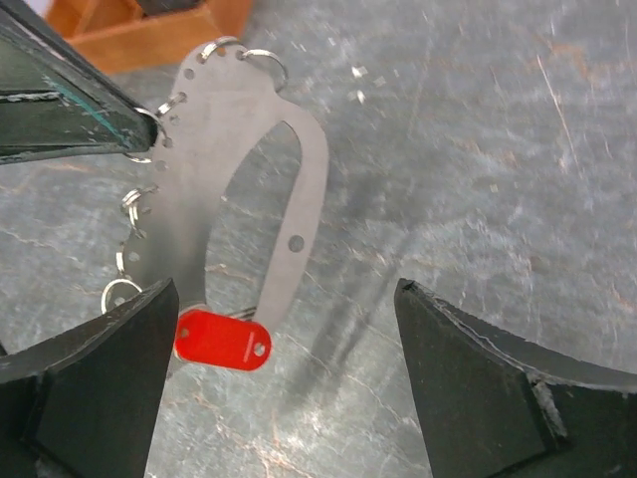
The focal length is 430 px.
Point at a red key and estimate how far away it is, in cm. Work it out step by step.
Position in the image: (220, 341)
Edges: (218, 366), (227, 317)
Size in the image = √((227 - 218)² + (366 - 317)²) = 50 px
Actual size ≈ 2.2 cm
Depth = focal length · actual size / size in the image = 430 · 2.2 / 50 = 18.9 cm
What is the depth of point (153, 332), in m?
0.123
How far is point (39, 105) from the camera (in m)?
0.161
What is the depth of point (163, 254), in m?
0.179
